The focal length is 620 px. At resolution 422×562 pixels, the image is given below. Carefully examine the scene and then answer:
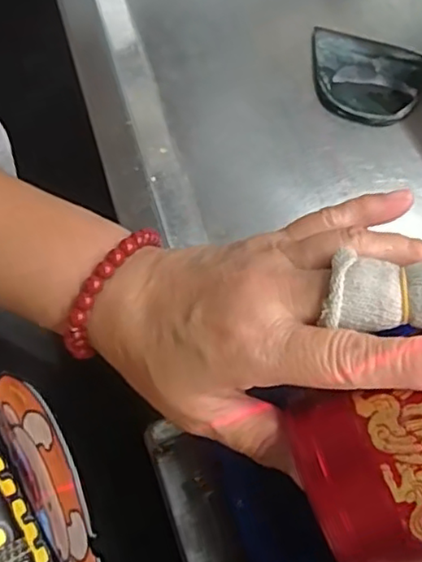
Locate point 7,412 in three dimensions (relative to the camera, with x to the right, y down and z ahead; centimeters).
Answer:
(-9.8, 6.3, 31.7)

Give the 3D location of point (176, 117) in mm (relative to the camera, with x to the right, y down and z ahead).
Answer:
(-21, -102, 372)

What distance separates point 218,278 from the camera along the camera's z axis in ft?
0.817

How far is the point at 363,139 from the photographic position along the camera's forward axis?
370 mm

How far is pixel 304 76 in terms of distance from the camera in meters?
0.381

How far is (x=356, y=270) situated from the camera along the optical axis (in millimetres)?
223

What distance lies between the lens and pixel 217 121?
1.235 ft

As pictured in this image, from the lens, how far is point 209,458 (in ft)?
1.011

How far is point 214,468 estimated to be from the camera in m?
0.307

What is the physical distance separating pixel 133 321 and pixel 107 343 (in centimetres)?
1.7

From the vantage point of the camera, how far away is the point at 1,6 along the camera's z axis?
1006mm

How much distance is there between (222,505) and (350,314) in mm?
128

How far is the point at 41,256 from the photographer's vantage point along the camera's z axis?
0.903ft

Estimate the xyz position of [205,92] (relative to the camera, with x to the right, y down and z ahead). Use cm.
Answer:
(-0.3, -12.0, 38.2)

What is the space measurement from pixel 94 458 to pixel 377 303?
9.24 inches
